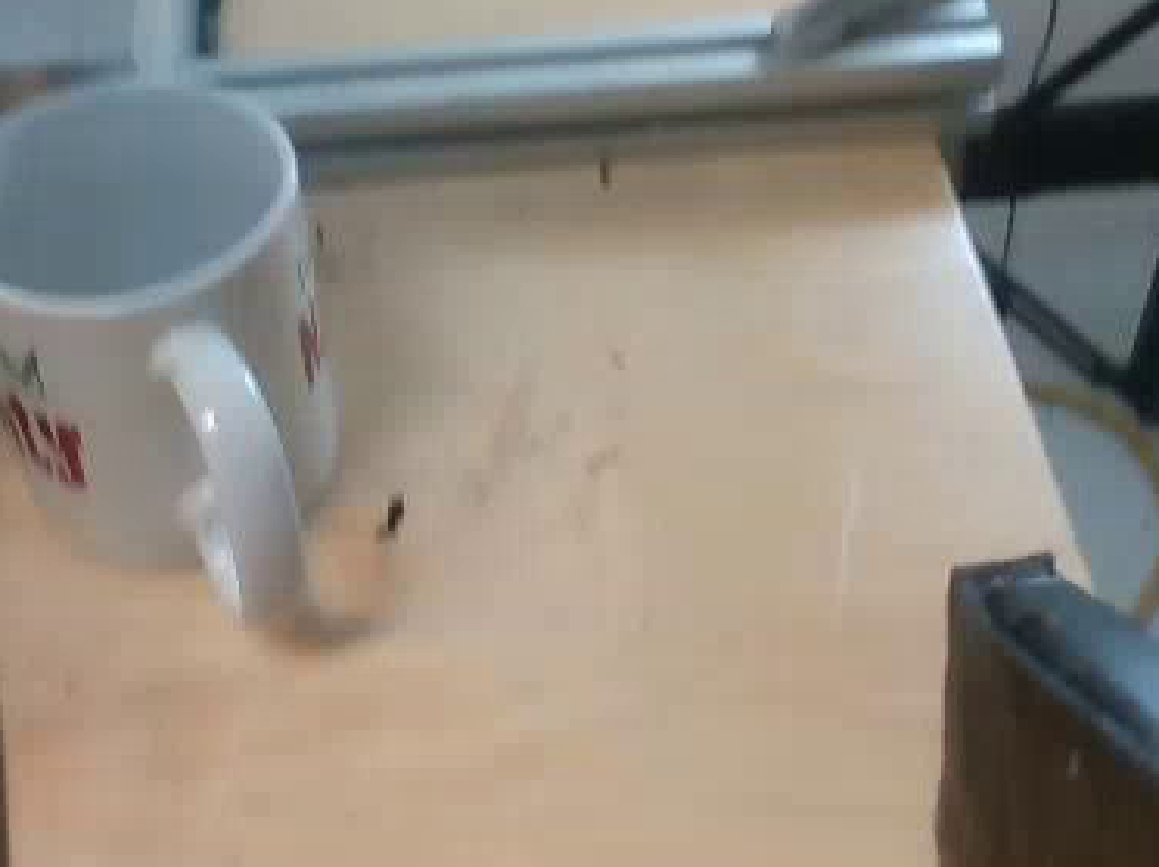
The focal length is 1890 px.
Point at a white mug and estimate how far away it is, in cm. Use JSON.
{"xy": [122, 222], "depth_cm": 47.0}
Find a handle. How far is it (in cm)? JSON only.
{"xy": [240, 514], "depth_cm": 39.8}
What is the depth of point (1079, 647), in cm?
9.8
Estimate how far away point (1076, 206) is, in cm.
168.0
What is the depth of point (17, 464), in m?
0.498
